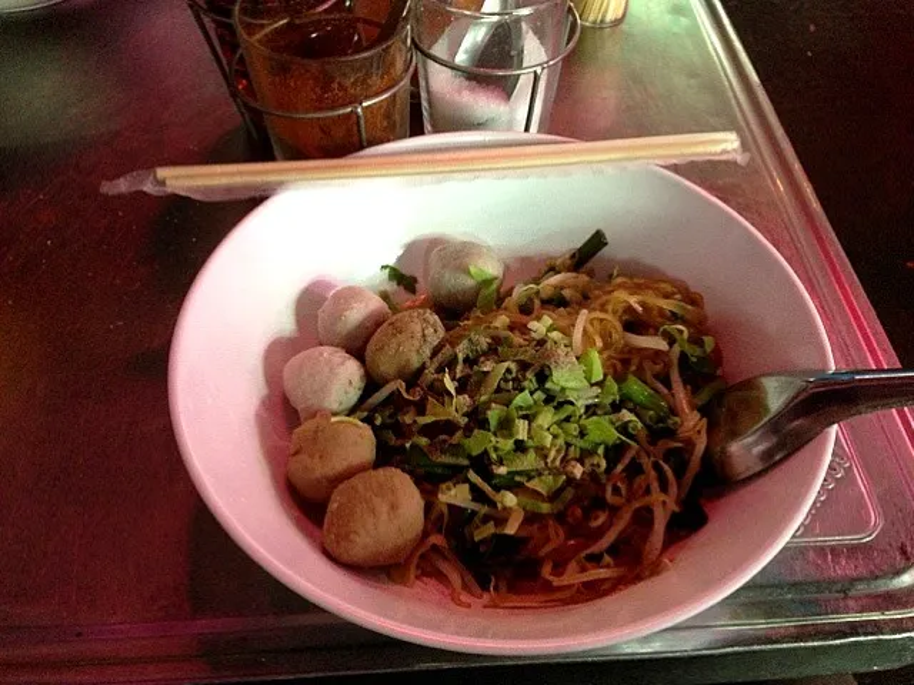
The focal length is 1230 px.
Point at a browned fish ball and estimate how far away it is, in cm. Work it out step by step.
Position in the image: (374, 518)
Edges: (330, 555), (413, 484)
Apparent size = √((413 − 330)² + (555 − 484)²) = 109 px
True size ≈ 3.2 cm
Depth = focal length × true size ÷ apparent size = 1230 × 3.2 ÷ 109 = 36.1 cm
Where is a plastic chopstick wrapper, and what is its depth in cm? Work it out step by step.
Position in the image: (433, 166)
Edges: (102, 189), (741, 149)
Apparent size = √((741 − 102)² + (189 − 149)²) = 640 px
True size ≈ 21.4 cm
Depth = focal length × true size ÷ apparent size = 1230 × 21.4 ÷ 640 = 41.1 cm
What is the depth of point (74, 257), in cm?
48.1
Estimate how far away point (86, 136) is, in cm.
53.0
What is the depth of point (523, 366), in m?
0.39
